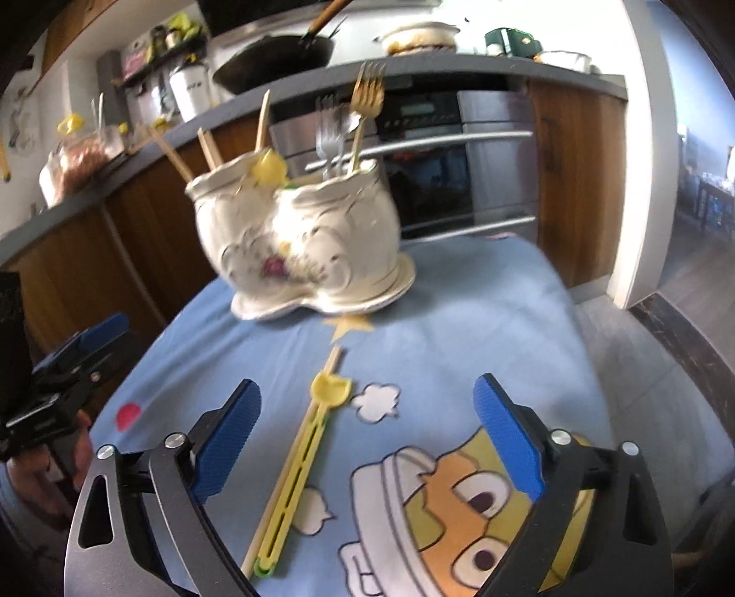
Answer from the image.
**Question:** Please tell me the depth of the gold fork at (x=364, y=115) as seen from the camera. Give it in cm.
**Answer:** 21.2

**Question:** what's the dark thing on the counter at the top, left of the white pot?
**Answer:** it's a dark wok-style pan with a wooden handle.

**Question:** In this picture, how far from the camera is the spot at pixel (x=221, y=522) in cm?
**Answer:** 11.0

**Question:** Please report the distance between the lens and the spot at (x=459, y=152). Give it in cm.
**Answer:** 52.3

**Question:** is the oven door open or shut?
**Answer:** shut

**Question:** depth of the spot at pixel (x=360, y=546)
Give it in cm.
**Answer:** 9.6

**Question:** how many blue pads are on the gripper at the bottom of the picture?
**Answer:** two

